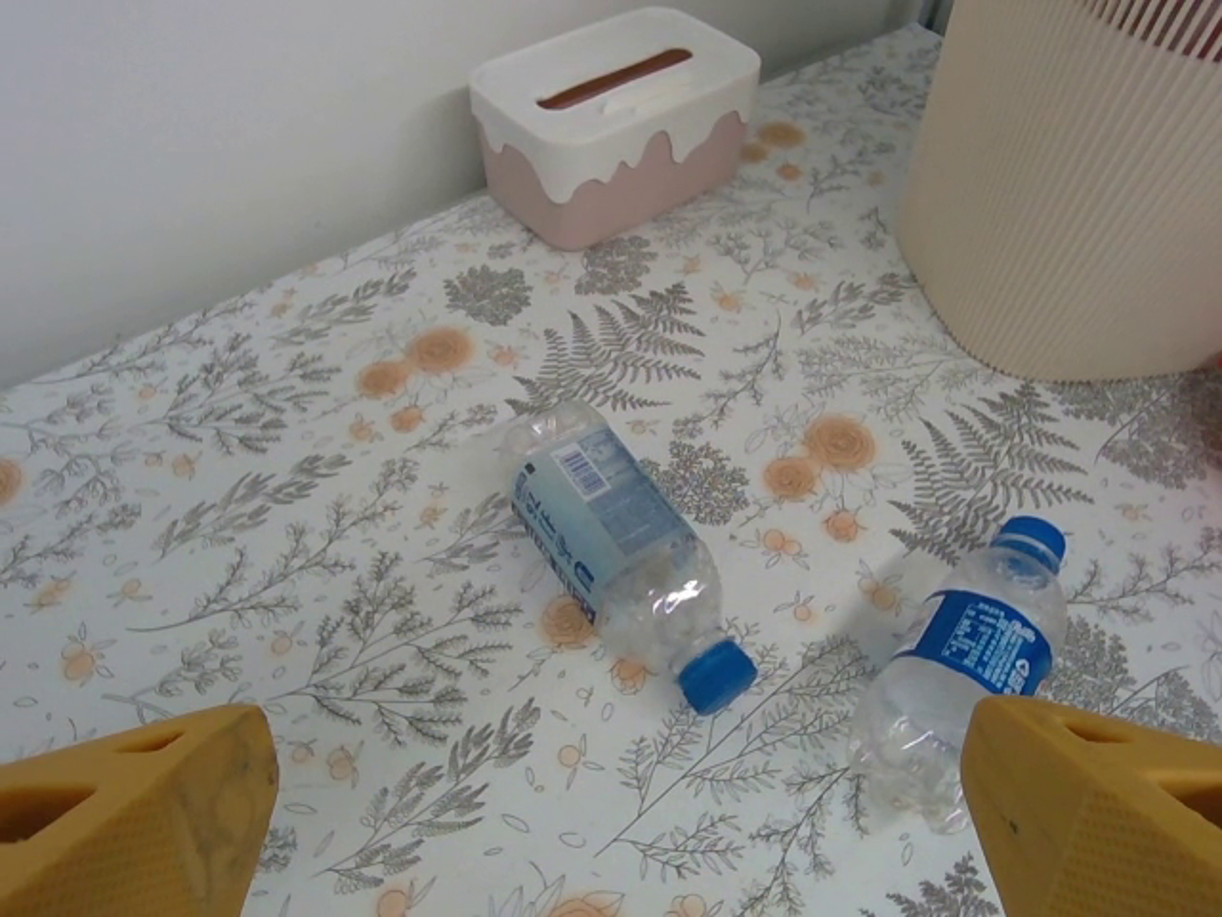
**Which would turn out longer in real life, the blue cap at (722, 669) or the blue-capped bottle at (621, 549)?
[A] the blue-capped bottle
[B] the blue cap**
[A]

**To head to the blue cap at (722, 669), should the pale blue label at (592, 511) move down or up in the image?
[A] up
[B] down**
[B]

